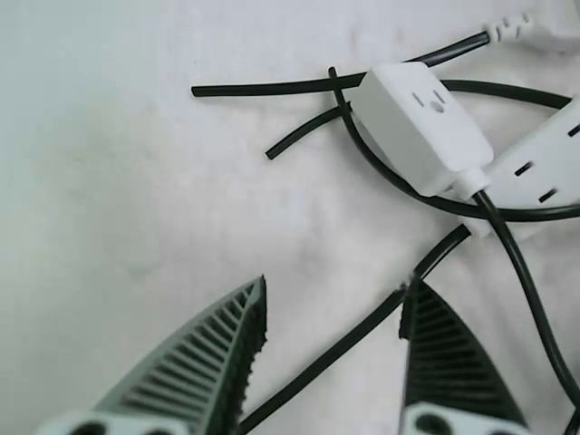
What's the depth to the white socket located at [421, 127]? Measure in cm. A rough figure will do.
It's 13 cm away.

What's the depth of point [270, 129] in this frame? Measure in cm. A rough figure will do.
Maybe 18 cm.

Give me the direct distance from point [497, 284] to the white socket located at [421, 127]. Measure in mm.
Looks like 68 mm.

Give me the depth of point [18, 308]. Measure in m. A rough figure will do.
I'd estimate 0.19 m.

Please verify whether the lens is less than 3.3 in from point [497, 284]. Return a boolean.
false

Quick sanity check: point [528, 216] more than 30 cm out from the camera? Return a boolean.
false

